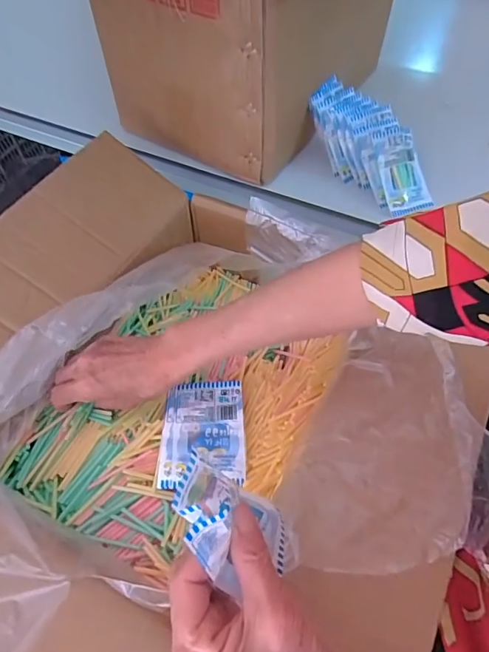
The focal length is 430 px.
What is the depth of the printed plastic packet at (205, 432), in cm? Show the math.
Edges: (176, 386), (176, 489)
Real size ≈ 9.7 cm
Size in pixels = 489 - 386 = 103 px
Depth = focal length * real size / size in pixels = 430 * 9.7 / 103 = 40.5 cm
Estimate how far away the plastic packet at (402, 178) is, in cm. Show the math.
Edges: (387, 132), (412, 212)
Real size ≈ 10.7 cm
Size in pixels = sqrt((412 - 387)^2 + (212 - 132)^2) = 84 px
Depth = focal length * real size / size in pixels = 430 * 10.7 / 84 = 54.8 cm
